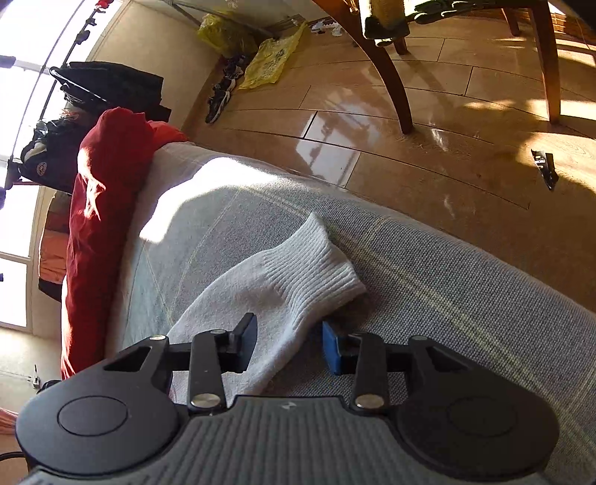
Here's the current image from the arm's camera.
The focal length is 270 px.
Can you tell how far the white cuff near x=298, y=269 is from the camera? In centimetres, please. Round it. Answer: 17 centimetres or so.
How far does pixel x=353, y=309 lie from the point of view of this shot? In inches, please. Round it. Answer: About 6 inches.
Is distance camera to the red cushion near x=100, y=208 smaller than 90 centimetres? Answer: Yes
